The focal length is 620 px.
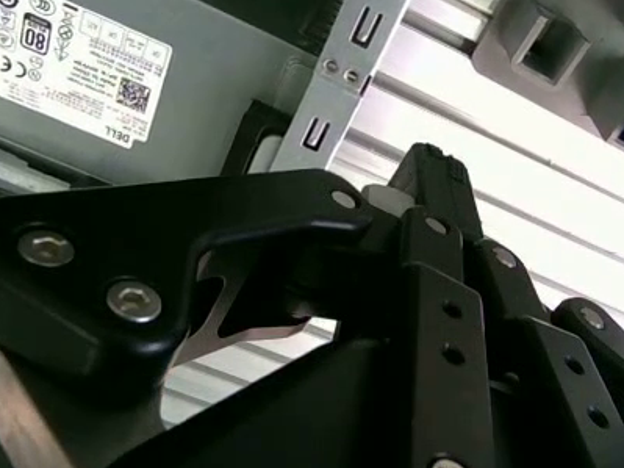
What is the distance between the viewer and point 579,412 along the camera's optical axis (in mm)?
79

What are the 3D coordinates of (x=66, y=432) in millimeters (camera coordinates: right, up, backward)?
(-27, -22, -73)

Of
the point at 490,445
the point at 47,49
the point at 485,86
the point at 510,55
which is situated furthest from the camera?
the point at 485,86

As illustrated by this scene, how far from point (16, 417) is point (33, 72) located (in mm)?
166

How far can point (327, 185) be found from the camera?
4.64 inches

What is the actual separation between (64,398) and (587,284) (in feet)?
1.35

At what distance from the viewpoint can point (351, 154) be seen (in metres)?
0.39

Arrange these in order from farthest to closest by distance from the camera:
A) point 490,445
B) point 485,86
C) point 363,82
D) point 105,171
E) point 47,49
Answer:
point 485,86 > point 105,171 > point 47,49 > point 363,82 > point 490,445

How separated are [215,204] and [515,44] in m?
0.25

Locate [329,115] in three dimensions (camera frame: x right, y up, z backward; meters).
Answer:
(0.006, 0.037, -0.193)

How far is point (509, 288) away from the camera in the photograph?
0.11 m

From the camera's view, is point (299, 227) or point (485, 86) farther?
point (485, 86)

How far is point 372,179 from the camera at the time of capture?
398 millimetres

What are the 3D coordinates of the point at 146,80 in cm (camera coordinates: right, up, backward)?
(-5.4, 5.1, -21.1)

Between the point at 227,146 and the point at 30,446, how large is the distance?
0.15m

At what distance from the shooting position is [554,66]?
30.5 centimetres

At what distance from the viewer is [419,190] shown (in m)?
0.14

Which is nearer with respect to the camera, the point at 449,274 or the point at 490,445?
the point at 490,445

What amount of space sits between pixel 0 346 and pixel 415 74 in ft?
1.02

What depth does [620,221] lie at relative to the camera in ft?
1.28

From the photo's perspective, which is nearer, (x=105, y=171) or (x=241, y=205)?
(x=241, y=205)

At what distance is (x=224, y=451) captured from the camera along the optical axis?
2.63 inches

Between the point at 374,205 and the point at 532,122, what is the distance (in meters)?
0.27
